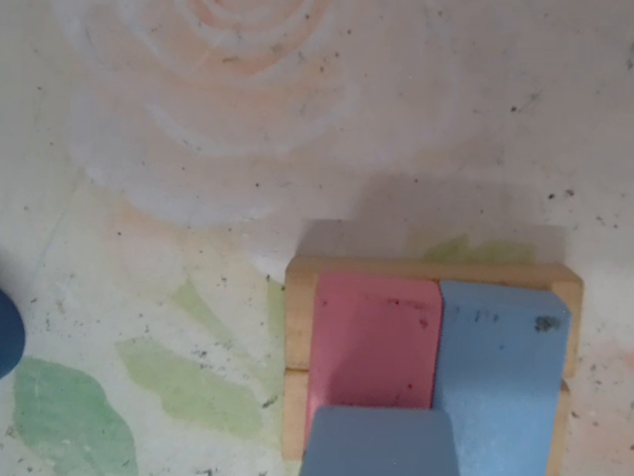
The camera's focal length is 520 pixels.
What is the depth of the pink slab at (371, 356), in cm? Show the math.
Actual size ≈ 2.8 cm
Endpoints: (310, 352), (436, 361)
Size in pixels = sqrt((436 - 310)^2 + (361 - 352)^2) = 126 px
Depth = focal length * actual size / size in pixels = 520 * 2.8 / 126 = 11.6 cm
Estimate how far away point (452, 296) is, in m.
0.119
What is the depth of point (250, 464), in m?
0.157
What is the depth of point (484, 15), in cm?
13.1
